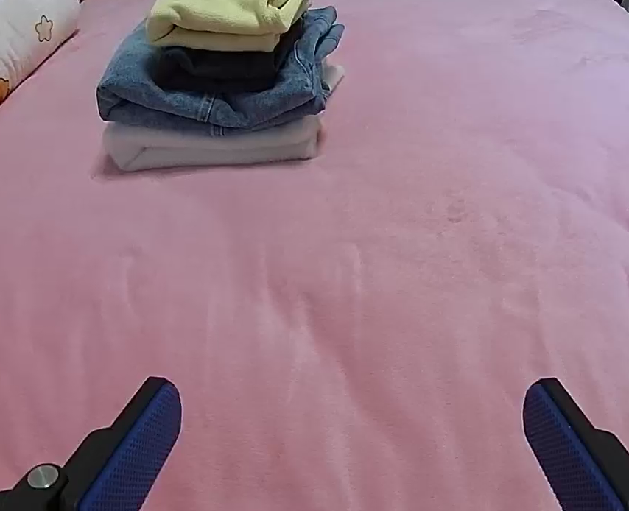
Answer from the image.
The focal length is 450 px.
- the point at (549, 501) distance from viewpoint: 24 centimetres
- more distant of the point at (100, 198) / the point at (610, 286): the point at (100, 198)
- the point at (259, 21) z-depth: 40 centimetres
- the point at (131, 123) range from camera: 47 centimetres
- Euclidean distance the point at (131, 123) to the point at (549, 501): 54 centimetres
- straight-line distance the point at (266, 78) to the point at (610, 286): 40 centimetres
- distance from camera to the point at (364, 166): 48 centimetres
